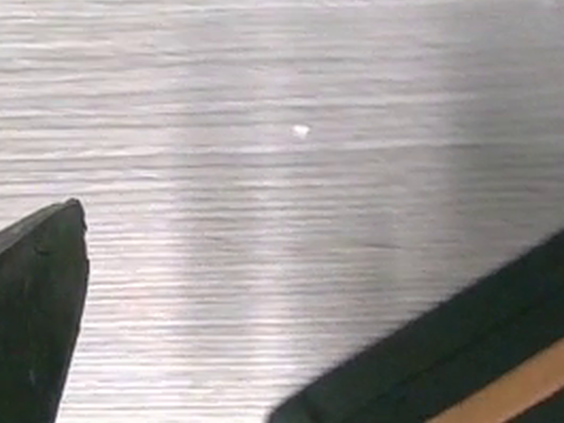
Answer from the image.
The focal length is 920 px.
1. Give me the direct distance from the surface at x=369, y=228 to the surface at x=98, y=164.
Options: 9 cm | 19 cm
9 cm
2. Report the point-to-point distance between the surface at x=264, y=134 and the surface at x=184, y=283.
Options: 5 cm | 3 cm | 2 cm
5 cm
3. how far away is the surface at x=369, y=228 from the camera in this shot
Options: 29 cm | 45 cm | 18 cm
29 cm
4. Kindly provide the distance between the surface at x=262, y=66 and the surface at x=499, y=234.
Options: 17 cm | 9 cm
9 cm
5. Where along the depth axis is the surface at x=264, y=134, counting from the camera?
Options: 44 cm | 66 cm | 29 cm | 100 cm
29 cm
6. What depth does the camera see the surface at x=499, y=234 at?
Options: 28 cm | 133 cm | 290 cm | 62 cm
28 cm
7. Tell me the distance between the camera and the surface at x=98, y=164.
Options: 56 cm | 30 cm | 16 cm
30 cm
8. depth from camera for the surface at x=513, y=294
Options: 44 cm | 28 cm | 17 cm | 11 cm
28 cm
